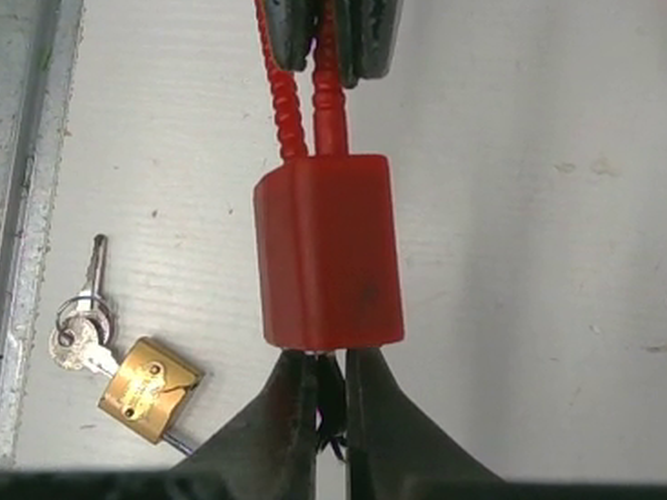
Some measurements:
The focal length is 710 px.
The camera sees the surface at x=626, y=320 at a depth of ten inches.
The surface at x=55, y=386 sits ten inches from the camera.
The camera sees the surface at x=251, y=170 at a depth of ten inches.
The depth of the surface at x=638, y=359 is ten inches.
